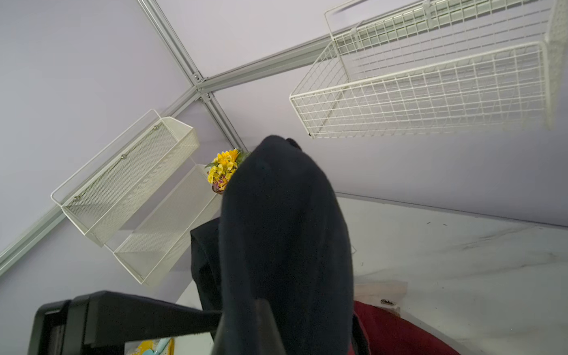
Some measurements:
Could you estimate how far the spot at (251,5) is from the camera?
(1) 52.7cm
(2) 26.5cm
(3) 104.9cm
1
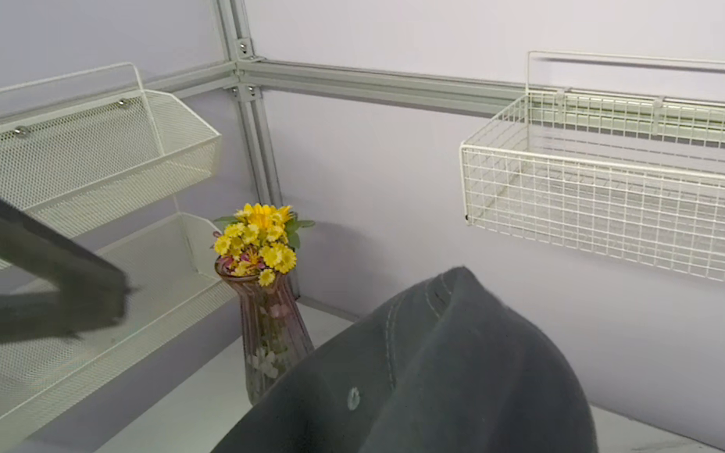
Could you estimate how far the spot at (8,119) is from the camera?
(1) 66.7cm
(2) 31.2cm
1
